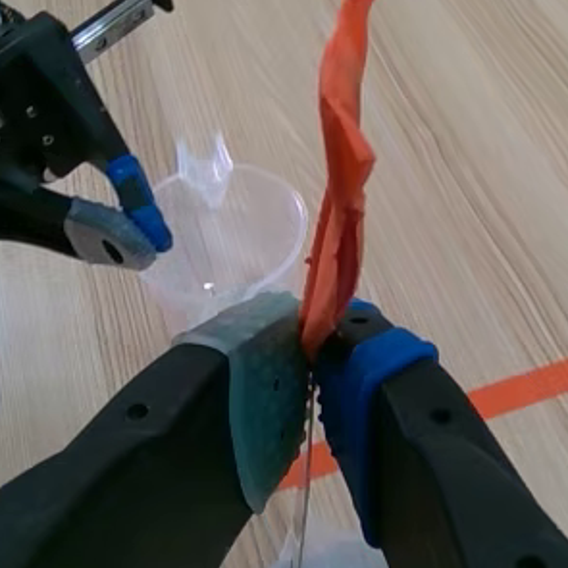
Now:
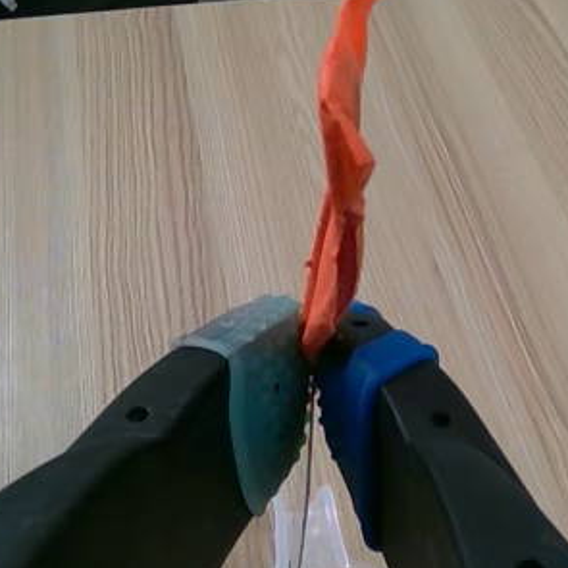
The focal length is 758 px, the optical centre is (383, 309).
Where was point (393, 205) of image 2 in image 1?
[286, 0]
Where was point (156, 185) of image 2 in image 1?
[89, 5]
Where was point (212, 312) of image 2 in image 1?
[141, 86]
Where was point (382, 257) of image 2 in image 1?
[278, 36]
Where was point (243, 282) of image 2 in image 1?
[164, 63]
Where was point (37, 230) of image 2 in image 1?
out of view
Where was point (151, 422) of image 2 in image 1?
on the gripper
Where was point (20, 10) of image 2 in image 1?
out of view
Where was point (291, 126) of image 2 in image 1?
out of view
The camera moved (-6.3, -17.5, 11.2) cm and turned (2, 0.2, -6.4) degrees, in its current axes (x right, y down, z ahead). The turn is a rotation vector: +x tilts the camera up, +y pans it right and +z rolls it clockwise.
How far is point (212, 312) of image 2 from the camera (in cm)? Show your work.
In image 1: (141, 86)
Lens distortion: small
Without the rotation = (141, 86) rotated by (-2, -0.2, 6.4) degrees = (165, 89)
Shift in y = 89 − 312 = -223 px
Pixels from centre = 89 − 309 = -220 px
Depth = (focal length × move down − pixels from centre × move ahead) / shift = (758 × (-17.5) − (-220) × 11.2) / (-223) = (-13265 − (-2464)) / (-223) = -10801 / (-223) = 48.4 cm
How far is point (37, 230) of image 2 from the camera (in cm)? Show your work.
In image 1: out of view, so can't triangulate
Estimated depth ≈ 49.9 cm
